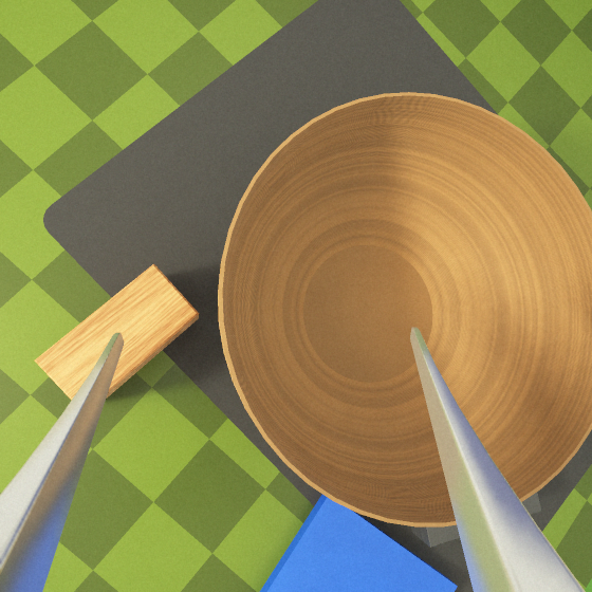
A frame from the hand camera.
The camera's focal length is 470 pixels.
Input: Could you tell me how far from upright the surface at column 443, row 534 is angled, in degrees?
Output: approx. 90°
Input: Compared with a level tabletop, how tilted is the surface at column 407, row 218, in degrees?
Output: approx. 38°
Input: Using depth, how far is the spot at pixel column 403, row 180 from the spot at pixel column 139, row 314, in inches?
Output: approx. 7.3 inches
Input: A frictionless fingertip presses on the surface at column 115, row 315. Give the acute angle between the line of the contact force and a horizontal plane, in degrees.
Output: approx. 90°
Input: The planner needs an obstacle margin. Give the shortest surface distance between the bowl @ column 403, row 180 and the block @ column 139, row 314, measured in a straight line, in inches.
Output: approx. 0.7 inches
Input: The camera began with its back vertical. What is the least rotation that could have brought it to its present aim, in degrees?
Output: approx. 76°
